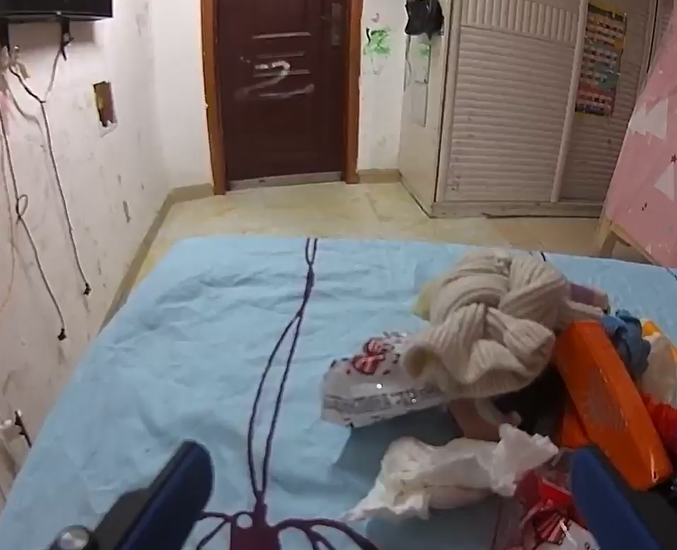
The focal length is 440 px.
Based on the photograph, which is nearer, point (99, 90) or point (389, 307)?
point (389, 307)

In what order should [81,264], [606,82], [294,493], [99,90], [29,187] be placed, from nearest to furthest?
[294,493]
[29,187]
[81,264]
[99,90]
[606,82]

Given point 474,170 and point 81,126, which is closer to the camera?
point 81,126

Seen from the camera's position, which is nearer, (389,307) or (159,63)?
(389,307)

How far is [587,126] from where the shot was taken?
2.094 metres

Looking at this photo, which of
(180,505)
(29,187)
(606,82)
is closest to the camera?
(180,505)

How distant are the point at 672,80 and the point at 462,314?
1894 millimetres

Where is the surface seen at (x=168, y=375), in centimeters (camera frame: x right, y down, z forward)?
(-10.5, 5.8, 24.7)

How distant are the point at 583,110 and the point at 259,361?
8.120 feet

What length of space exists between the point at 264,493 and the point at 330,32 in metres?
2.558

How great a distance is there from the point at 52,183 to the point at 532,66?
2110mm

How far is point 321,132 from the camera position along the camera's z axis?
8.384 ft

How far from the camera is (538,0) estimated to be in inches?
65.69

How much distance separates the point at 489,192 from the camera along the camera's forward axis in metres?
2.228

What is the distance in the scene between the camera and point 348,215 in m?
2.290

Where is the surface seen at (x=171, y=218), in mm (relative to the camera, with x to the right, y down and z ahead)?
(-955, -336, 2341)

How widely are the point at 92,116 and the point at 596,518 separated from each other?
1772mm

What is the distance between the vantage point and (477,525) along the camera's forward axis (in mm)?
160

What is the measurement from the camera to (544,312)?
0.625 feet

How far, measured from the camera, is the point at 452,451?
0.530ft

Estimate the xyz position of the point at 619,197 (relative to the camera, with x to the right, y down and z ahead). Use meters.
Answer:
(1.234, -0.391, 1.632)

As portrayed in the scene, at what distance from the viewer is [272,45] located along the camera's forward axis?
2.242 meters

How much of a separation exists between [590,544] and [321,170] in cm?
268.6
